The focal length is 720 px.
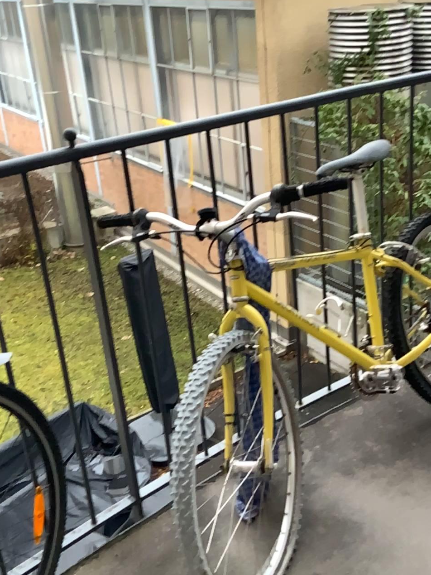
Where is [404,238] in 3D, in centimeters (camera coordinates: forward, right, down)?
(227, 60, -16)

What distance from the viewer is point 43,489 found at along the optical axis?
1.71 m

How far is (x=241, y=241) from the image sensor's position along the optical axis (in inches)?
67.8

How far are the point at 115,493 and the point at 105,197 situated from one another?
2.59 ft

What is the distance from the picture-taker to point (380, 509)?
190cm

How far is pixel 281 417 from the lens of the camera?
1.88 m

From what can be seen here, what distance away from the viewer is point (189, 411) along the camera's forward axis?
1455 mm

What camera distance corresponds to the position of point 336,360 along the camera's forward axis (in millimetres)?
2277

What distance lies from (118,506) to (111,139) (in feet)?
3.12

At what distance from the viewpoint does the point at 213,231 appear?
168 cm

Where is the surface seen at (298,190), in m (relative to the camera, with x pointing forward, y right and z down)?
(1.57, 0.18, -0.21)

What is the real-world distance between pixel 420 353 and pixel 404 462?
0.32 m

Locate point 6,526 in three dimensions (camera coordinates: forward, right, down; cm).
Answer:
(154, -44, 50)

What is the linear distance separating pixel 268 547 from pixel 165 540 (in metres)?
0.30

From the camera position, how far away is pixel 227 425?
1.80 m

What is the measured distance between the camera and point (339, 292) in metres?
2.24

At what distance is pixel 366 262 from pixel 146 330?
0.70 metres
